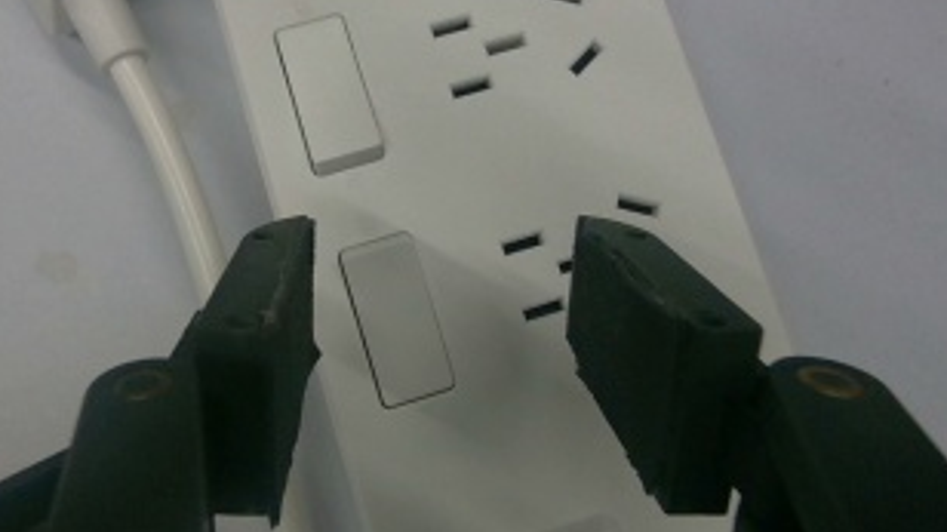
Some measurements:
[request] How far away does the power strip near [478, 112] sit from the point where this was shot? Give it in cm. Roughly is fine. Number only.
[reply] 13
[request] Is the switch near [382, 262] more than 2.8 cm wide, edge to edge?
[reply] No.
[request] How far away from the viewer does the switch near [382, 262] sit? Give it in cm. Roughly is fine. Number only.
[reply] 12
